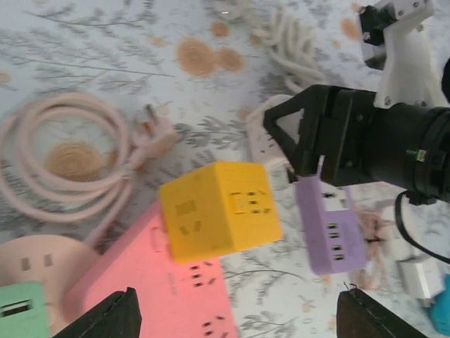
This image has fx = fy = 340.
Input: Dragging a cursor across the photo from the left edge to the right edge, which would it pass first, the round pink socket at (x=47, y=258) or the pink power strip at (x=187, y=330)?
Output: the round pink socket
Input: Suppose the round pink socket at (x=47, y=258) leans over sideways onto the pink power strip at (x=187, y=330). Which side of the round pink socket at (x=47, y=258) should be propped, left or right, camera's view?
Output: right
